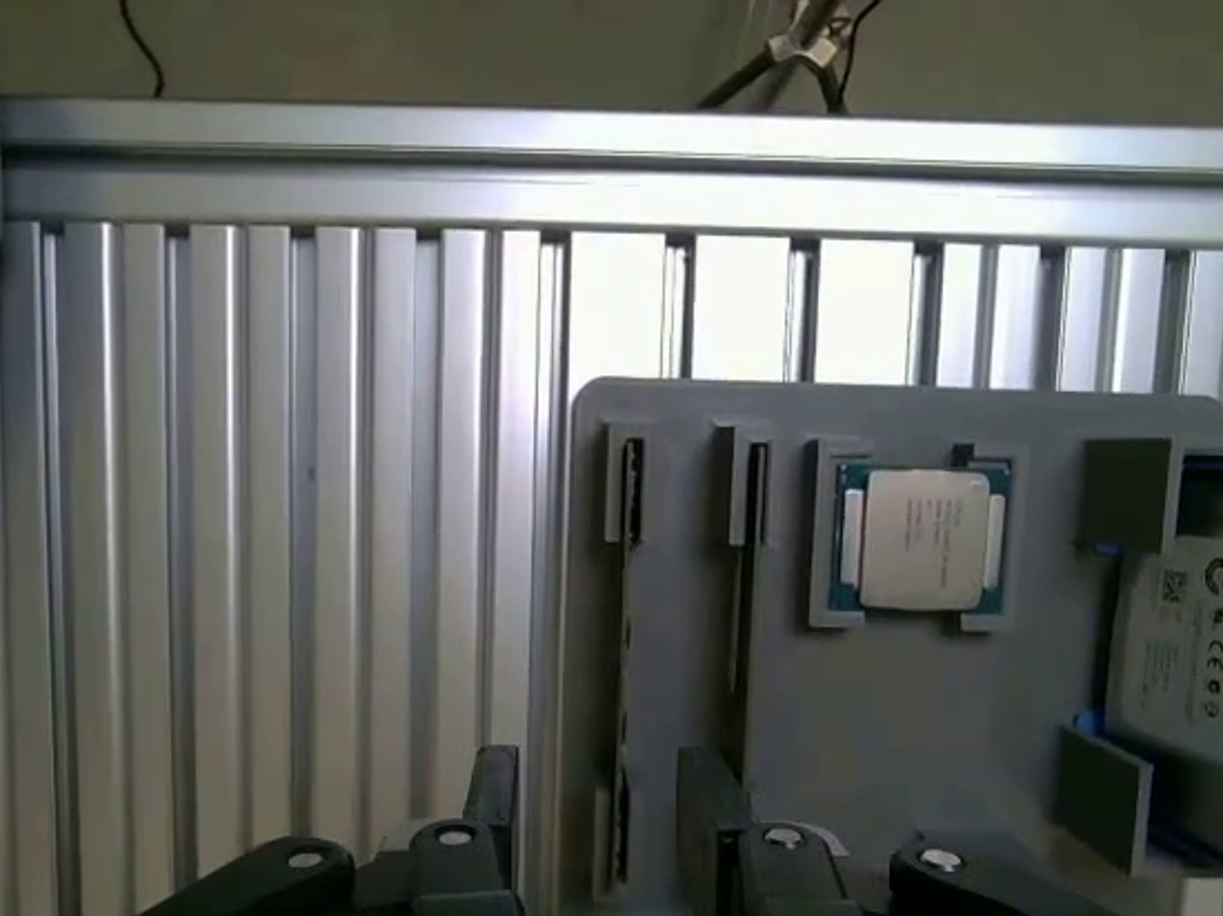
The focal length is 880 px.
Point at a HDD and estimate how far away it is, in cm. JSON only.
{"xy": [1179, 645], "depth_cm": 24.6}
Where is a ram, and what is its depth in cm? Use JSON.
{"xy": [739, 603], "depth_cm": 26.8}
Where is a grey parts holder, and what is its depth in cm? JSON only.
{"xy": [890, 737], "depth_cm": 28.3}
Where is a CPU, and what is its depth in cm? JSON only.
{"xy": [917, 536], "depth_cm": 26.4}
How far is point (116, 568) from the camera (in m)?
0.290
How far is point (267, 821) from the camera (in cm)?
29.5
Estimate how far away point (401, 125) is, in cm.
27.5
